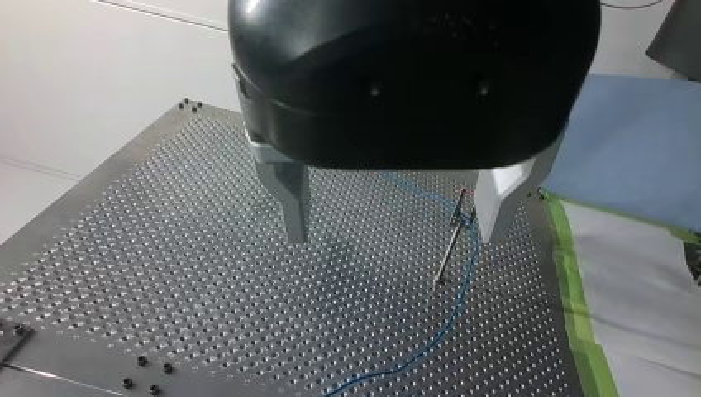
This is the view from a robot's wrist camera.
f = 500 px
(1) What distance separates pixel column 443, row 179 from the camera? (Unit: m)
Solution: 1.055 m
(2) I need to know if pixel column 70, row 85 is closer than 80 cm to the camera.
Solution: no
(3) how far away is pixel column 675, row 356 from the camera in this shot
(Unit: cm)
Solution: 75.2 cm
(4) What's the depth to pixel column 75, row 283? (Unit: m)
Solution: 0.634 m
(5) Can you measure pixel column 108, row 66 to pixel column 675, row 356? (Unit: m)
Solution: 1.681 m
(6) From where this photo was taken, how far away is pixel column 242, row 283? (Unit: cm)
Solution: 69.3 cm
